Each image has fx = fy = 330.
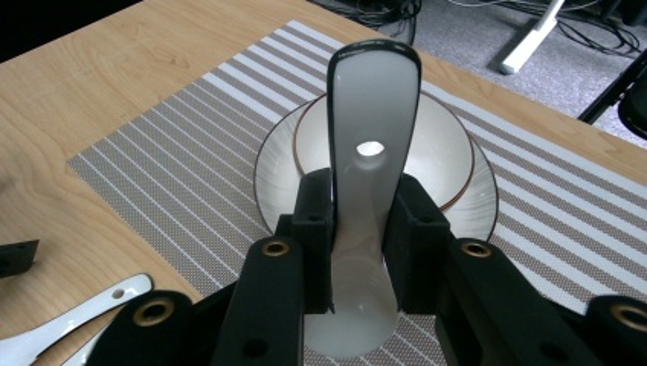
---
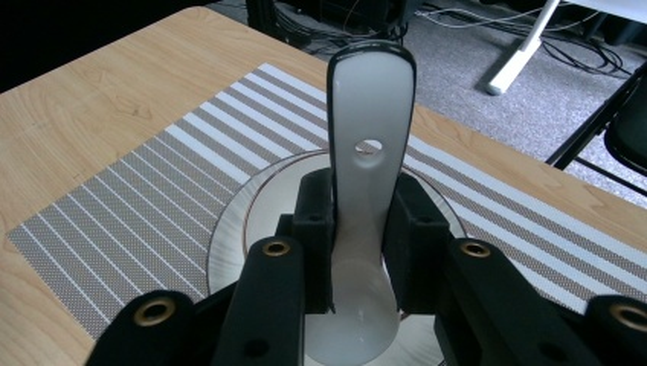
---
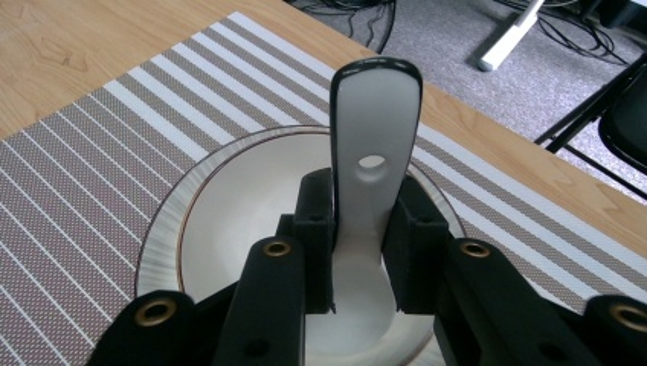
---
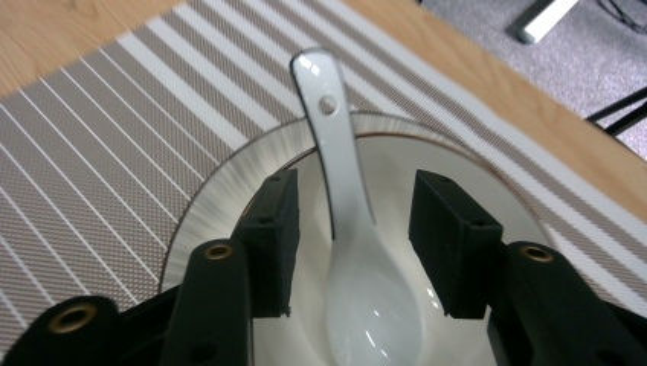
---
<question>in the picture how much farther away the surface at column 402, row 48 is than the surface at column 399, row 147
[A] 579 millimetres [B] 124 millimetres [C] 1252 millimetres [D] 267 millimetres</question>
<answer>[B] 124 millimetres</answer>
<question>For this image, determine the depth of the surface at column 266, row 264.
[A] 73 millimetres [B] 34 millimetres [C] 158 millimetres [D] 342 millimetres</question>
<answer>[A] 73 millimetres</answer>
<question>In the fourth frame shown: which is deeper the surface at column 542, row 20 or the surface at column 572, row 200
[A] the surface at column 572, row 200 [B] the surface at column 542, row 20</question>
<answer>[B] the surface at column 542, row 20</answer>
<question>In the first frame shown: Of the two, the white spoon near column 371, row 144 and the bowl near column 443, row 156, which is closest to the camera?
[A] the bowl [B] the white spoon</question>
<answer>[B] the white spoon</answer>
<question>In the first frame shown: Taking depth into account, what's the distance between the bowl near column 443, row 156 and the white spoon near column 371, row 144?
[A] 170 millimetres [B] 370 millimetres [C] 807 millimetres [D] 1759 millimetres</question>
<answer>[A] 170 millimetres</answer>
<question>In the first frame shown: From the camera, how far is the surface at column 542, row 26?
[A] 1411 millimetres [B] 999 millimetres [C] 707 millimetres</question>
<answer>[A] 1411 millimetres</answer>
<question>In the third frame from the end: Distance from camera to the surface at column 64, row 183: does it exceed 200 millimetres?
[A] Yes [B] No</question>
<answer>[A] Yes</answer>
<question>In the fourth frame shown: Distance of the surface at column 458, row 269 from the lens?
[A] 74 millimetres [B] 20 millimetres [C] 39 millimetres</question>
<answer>[A] 74 millimetres</answer>
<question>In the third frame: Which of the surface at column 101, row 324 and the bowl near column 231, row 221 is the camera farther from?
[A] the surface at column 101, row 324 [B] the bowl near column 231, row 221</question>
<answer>[A] the surface at column 101, row 324</answer>
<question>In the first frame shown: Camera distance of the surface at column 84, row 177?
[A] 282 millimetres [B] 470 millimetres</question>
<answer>[A] 282 millimetres</answer>
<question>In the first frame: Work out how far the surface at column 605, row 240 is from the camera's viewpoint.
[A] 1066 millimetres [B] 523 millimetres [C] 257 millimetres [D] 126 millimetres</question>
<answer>[C] 257 millimetres</answer>
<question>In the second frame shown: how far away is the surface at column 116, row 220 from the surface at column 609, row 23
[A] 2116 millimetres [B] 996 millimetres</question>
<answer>[A] 2116 millimetres</answer>
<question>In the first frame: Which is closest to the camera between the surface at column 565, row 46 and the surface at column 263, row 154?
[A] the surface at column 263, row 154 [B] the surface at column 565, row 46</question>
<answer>[A] the surface at column 263, row 154</answer>
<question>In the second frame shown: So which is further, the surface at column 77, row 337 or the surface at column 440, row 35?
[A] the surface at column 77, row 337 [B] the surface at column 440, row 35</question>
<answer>[B] the surface at column 440, row 35</answer>
